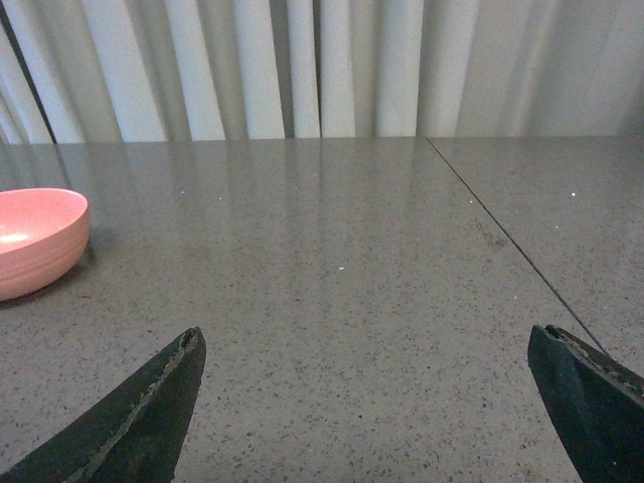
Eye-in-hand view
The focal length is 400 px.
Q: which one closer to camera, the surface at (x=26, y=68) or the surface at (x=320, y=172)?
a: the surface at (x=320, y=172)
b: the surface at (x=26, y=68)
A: a: the surface at (x=320, y=172)
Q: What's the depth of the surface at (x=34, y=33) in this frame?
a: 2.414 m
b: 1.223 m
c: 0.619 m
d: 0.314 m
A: c: 0.619 m
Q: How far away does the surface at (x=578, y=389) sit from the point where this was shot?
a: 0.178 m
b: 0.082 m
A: b: 0.082 m
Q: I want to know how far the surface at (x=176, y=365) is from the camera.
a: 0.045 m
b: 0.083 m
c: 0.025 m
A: b: 0.083 m
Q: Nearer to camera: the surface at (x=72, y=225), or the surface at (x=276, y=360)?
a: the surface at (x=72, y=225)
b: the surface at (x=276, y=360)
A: b: the surface at (x=276, y=360)
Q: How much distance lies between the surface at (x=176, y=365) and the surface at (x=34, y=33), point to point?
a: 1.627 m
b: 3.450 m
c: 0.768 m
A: c: 0.768 m
